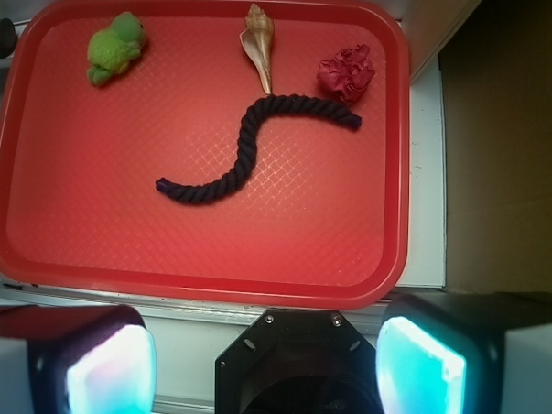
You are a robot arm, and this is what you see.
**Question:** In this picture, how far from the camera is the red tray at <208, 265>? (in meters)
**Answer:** 0.279 meters

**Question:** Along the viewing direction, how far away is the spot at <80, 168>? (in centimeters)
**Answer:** 28.4 centimeters

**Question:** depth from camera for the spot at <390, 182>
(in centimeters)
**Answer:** 29.3 centimeters

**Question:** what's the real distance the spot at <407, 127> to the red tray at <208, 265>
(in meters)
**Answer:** 0.231 meters

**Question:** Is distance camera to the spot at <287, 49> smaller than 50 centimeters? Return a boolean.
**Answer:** true

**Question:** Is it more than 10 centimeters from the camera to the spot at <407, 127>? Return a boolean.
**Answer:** true

